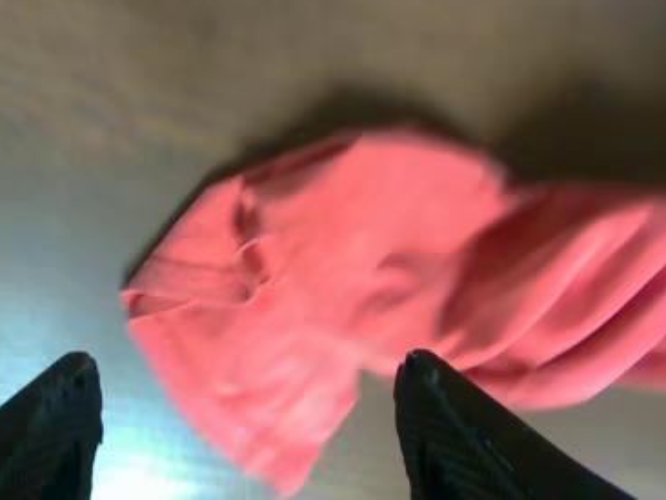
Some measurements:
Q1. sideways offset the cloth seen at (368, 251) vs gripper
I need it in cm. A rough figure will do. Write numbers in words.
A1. right by six centimetres

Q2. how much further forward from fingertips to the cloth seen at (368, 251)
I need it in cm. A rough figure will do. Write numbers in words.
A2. twenty centimetres

